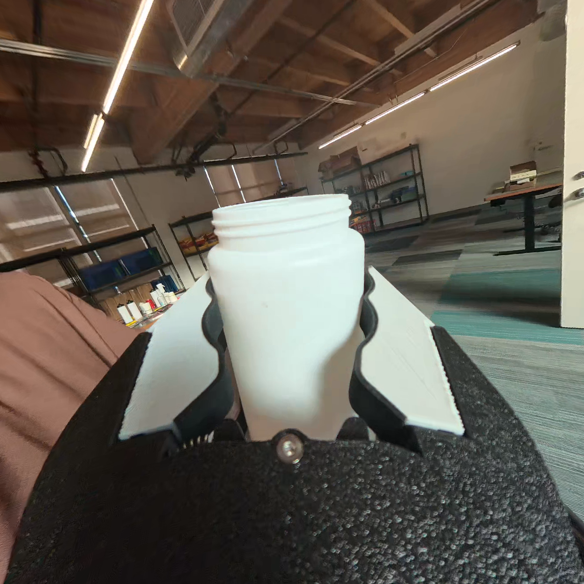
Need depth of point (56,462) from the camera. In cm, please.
Around 5.3 centimetres.
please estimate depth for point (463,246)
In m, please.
Around 3.751 metres.
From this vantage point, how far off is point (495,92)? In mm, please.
Around 4685 millimetres.
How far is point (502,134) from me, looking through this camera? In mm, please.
Around 4861 millimetres.
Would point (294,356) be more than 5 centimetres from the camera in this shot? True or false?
True.
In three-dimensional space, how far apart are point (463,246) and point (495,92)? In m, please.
Around 3.500 metres.
